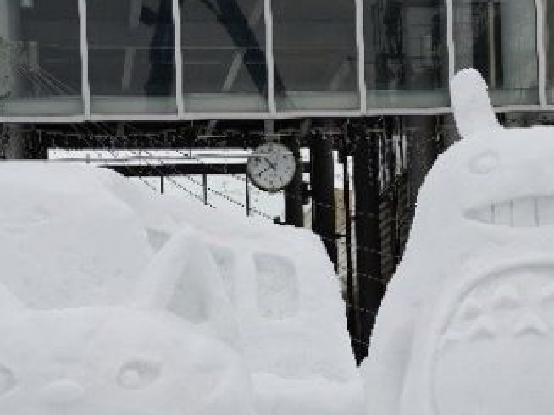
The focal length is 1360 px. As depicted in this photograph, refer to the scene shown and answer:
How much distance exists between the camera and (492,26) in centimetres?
1116

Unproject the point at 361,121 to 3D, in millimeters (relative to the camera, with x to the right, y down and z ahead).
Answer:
(750, -761, 12097)

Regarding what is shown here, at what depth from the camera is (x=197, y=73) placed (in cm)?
1153

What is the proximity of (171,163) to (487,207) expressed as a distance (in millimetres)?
8370

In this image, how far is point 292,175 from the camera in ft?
40.6

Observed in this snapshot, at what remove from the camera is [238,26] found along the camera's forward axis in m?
11.5

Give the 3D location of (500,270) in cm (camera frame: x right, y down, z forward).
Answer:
(71, 20, 428)

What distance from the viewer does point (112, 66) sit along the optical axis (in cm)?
1160

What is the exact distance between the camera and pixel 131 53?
11563mm

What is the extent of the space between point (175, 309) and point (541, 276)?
132 centimetres

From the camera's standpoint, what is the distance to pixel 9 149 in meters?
12.2

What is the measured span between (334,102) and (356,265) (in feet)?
4.63

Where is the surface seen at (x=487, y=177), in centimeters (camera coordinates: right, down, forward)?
(68, -10, 439)

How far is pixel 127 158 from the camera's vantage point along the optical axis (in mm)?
12389

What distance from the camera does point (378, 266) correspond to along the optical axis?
11349 millimetres

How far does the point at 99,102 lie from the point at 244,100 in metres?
1.23

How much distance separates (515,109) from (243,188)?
2760 millimetres
